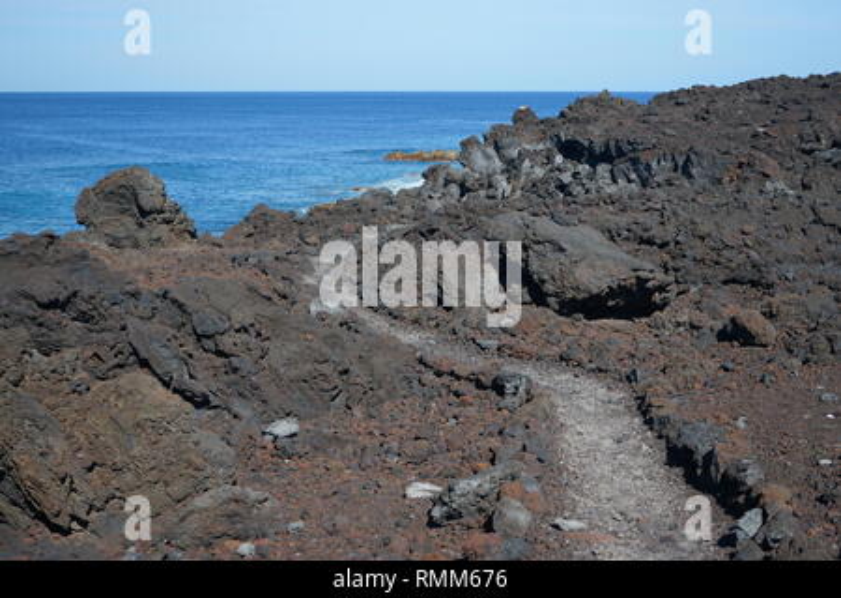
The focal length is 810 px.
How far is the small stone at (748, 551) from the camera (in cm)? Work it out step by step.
Opposite edges: (732, 553), (765, 553)
Physical size ≈ 39.9 cm
Size in pixels = 765 − 732 = 33 px
Distance = focal length × physical size / size in pixels = 810 × 39.9 / 33 = 979.4 cm
